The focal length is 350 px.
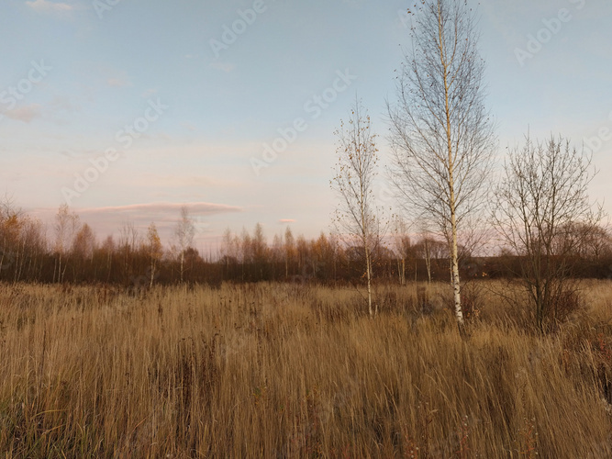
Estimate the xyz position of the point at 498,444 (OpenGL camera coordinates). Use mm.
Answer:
(1655, -1839, -2785)

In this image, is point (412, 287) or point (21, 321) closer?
point (21, 321)

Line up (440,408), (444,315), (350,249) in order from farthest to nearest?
(350,249) → (444,315) → (440,408)

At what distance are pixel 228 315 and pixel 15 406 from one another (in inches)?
201

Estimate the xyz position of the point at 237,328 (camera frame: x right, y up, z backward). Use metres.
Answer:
(-1.35, -2.07, -7.64)

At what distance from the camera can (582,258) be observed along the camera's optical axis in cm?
642

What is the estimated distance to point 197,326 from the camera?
24.9 feet

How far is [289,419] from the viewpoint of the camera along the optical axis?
11.0 feet

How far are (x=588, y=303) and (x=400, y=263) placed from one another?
19350 millimetres

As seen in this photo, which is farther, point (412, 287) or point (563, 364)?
point (412, 287)

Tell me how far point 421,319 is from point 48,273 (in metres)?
25.0

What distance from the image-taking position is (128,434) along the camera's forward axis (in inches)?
126

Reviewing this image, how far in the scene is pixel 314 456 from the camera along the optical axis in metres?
2.84

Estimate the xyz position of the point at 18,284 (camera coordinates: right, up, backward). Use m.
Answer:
(-11.43, -2.24, -16.24)

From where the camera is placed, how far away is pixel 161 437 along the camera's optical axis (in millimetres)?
3323

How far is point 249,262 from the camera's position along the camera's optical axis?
30185 mm

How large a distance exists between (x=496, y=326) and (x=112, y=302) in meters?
10.5

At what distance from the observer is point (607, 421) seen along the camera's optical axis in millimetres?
2853

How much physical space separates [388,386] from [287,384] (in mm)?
1193

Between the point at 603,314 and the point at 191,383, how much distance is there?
9.73m

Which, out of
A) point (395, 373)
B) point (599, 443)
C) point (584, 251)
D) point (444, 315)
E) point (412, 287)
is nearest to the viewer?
point (599, 443)

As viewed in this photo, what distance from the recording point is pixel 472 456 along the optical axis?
2.49 meters
